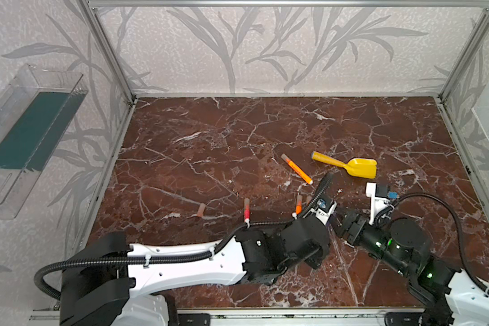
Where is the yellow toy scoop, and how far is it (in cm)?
(360, 167), 103.5 cm
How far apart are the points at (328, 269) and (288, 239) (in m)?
0.342
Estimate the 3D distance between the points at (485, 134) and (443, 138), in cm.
24.8
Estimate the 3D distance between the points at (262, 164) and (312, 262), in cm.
41.5
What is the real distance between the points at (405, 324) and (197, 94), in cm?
97.7
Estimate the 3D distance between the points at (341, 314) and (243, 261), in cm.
40.4
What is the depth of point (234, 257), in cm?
52.3
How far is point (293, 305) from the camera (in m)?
0.794
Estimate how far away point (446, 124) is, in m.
1.173
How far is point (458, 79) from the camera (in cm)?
118.1
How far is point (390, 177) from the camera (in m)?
1.020
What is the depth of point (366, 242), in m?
0.697
